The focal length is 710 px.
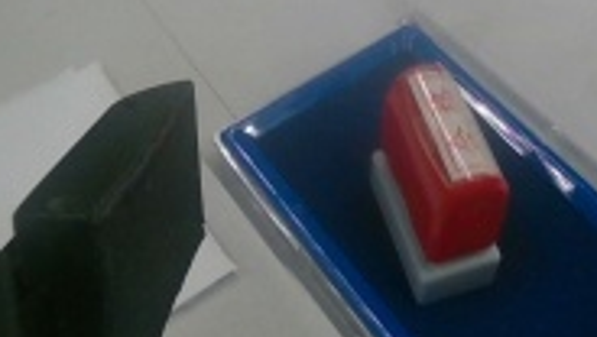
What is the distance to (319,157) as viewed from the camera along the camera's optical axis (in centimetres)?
22.7

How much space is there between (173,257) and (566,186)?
157mm

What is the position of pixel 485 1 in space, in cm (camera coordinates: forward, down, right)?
(25.1, -6.2, 6.9)

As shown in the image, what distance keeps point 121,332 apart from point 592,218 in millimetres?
169

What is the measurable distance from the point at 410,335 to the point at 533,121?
3.82 inches

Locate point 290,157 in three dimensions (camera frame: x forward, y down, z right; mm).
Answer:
(228, -4, -2)

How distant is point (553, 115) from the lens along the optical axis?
0.811 ft

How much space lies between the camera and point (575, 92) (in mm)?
242

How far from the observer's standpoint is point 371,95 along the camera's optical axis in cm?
23.9

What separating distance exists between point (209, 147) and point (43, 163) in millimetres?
56

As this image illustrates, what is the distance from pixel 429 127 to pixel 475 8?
4.21 inches

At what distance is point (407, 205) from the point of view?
7.53 inches

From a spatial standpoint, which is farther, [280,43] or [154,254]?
[280,43]

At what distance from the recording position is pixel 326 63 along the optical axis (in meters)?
0.267

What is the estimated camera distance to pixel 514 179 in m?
0.217

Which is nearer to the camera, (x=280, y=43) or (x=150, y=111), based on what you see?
(x=150, y=111)

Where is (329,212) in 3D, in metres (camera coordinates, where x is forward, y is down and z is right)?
(0.217, 0.013, 0.010)

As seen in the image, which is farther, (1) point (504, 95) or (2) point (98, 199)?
(1) point (504, 95)

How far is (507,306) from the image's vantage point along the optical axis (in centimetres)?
19.8

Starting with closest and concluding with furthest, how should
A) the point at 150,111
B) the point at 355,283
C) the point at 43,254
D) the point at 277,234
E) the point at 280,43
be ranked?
the point at 43,254 → the point at 150,111 → the point at 355,283 → the point at 277,234 → the point at 280,43

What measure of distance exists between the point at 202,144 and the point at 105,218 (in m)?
0.181

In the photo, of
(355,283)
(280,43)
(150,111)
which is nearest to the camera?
(150,111)

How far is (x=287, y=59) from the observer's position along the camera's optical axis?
0.270 metres
